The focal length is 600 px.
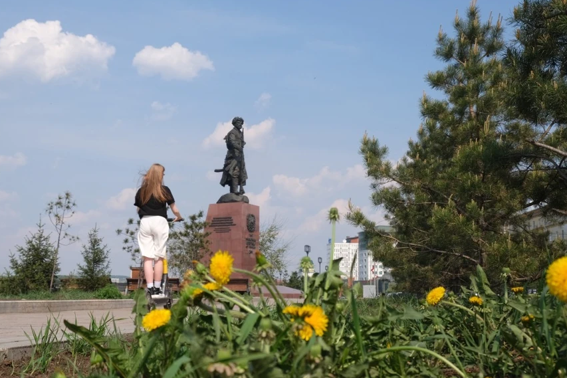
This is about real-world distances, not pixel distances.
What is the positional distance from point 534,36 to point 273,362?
8.18 meters

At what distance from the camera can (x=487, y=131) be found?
10.4 metres

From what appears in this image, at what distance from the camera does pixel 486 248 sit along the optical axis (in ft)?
28.8

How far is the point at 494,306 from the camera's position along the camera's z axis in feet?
7.97

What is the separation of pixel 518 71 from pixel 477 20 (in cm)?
620

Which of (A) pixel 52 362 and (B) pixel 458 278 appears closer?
(A) pixel 52 362

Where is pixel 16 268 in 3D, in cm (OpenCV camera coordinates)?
(-682, 202, 1521)

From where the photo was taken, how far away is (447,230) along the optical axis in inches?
379

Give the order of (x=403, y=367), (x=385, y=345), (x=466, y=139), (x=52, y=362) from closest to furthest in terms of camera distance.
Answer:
(x=403, y=367) → (x=385, y=345) → (x=52, y=362) → (x=466, y=139)

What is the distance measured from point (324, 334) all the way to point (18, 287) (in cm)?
1512

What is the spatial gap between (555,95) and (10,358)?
6.72 meters

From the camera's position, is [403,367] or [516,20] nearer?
[403,367]

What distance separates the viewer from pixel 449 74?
13.9 metres

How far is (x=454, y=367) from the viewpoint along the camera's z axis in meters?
1.46

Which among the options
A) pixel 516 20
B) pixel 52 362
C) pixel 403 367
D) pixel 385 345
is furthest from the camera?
pixel 516 20

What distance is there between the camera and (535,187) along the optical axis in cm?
938

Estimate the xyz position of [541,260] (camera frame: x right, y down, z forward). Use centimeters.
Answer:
(368, 102, 856)

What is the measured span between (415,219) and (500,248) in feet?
15.5

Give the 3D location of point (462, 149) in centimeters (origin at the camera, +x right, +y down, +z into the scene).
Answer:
(278, -62, 931)

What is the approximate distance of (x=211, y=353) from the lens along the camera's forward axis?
4.22ft

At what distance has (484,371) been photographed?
1822 mm

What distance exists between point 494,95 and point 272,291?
11.1m

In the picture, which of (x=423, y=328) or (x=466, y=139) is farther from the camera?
(x=466, y=139)
